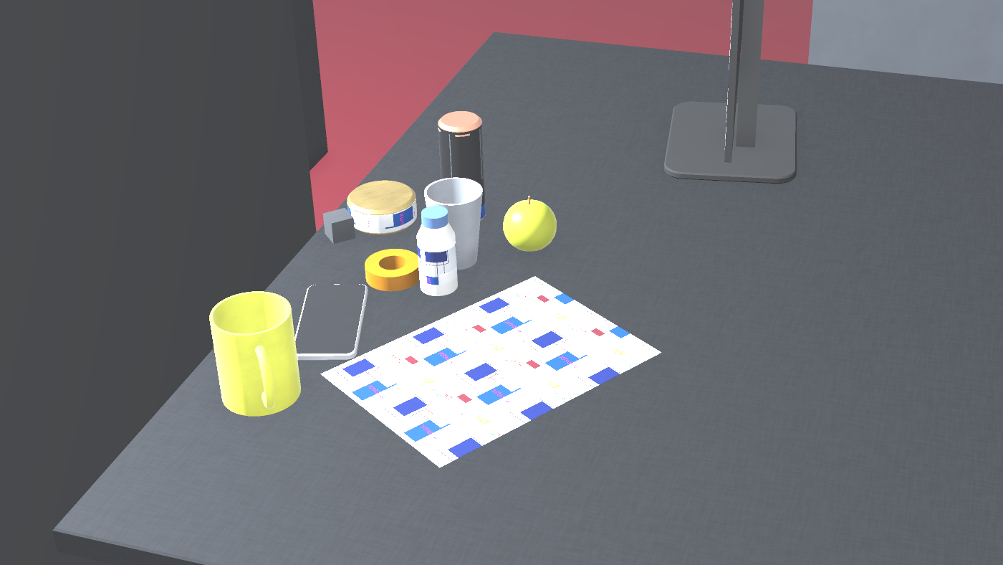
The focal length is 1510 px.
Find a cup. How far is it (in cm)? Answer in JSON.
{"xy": [459, 214], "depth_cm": 172.7}
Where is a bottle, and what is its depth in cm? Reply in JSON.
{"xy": [436, 252], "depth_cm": 169.8}
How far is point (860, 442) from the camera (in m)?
1.474
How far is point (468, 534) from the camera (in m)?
1.377
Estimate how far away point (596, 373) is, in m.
1.586
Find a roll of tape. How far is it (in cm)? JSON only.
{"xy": [392, 269], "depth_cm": 174.3}
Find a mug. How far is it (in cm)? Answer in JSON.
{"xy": [258, 357], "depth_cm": 148.5}
